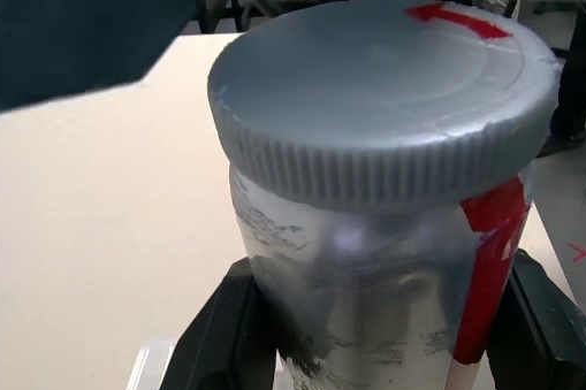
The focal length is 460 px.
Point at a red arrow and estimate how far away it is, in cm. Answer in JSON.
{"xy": [428, 12], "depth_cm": 9.0}
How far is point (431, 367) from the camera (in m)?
0.100
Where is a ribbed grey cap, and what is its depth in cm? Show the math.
Location: (390, 104)
Endpoints: (211, 105), (554, 105)
Size in pixels = 554 - 211 = 343 px
Real size ≈ 5.4 cm
Distance = focal length * real size / size in pixels = 460 * 5.4 / 343 = 7.2 cm
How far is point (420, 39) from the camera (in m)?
0.082
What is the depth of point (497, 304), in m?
0.100
